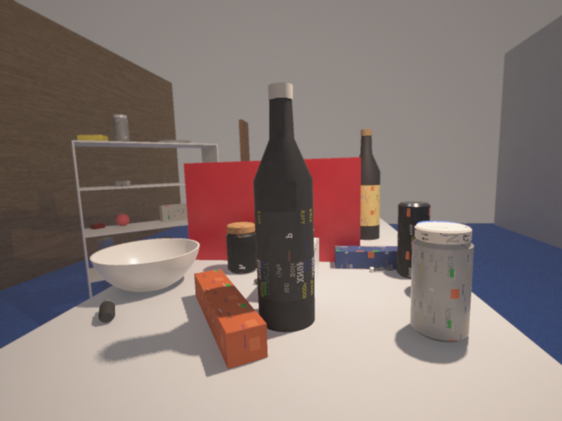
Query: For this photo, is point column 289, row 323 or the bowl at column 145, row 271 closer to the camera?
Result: point column 289, row 323
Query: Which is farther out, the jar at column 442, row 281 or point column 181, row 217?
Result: point column 181, row 217
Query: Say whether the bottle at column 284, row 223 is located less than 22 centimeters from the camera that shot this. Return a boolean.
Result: false
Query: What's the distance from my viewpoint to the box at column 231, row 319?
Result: 33.0 centimeters
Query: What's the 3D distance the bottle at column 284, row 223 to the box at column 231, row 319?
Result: 12.1 centimeters
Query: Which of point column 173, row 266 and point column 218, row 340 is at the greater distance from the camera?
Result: point column 173, row 266
